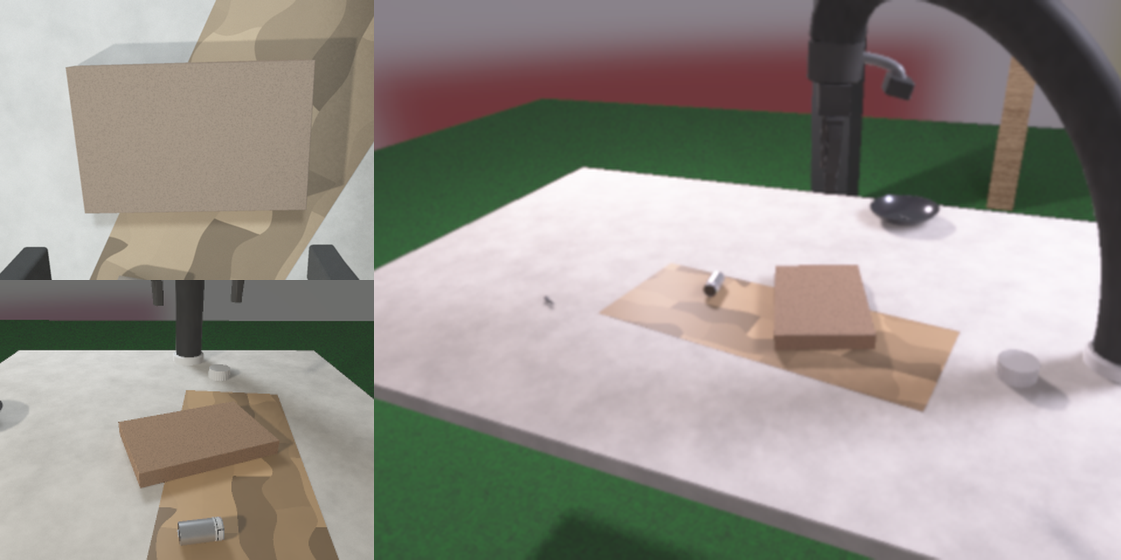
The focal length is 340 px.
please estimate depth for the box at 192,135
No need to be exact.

Around 330 mm.

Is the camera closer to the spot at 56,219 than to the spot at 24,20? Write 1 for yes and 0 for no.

0

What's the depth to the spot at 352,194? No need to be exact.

The camera is 366 mm from the spot at 352,194.

